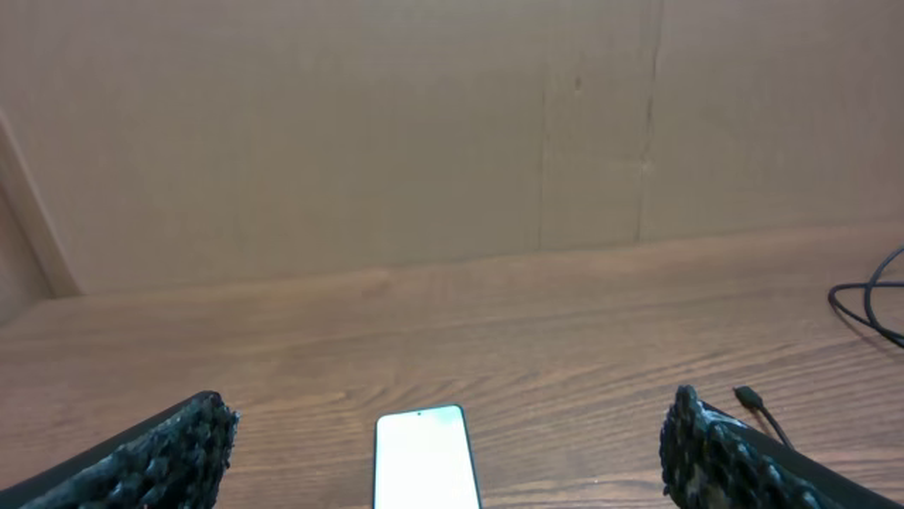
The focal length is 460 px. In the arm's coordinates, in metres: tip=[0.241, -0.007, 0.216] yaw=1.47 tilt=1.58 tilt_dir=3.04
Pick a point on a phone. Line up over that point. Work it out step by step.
Phone: pixel (425, 478)
Going straight down, the gripper lands: below the picture
Offset right in the picture ≈ -0.031 m
Offset up in the picture ≈ 0.161 m
Picture right, in the arm's axes = (cos(yaw), sin(yaw)) = (cos(1.47), sin(1.47)) = (0.101, 0.995)
Picture up, in the arm's axes = (-sin(yaw), cos(yaw)) = (-0.995, 0.101)
Move = offset right × picture right + offset up × picture up = -0.031 × (0.101, 0.995) + 0.161 × (-0.995, 0.101) = (-0.163, -0.015) m
New position = tip + move = (0.241, -0.007) + (-0.163, -0.015) = (0.078, -0.022) m
Distance to move = √((-0.163)² + (-0.015)²) = 0.164 m
Lined up before moving (within 0.02 m)? 0.164 ≥ 0.02, so no
